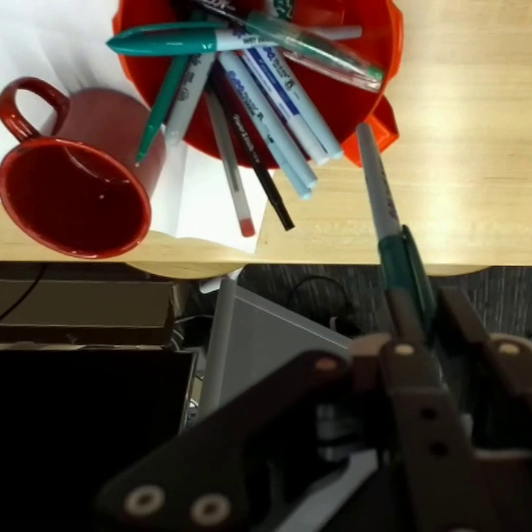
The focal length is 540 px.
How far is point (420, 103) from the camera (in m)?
0.38
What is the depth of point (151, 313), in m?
1.58
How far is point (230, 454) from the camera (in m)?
0.09
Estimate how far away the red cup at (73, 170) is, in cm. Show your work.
Real size ~ 11.0 cm
Opposite edges: (61, 252), (87, 89)
Size in pixels = sqrt((87 - 61)**2 + (252 - 89)**2) = 165 px
Distance from the camera = focal length * real size / size in pixels = 540 * 11.0 / 165 = 36.0 cm
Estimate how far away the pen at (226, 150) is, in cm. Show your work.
Real size ~ 8.5 cm
Opposite edges: (211, 91), (248, 237)
Size in pixels = sqrt((248 - 211)**2 + (237 - 91)**2) = 151 px
Distance from the camera = focal length * real size / size in pixels = 540 * 8.5 / 151 = 30.4 cm
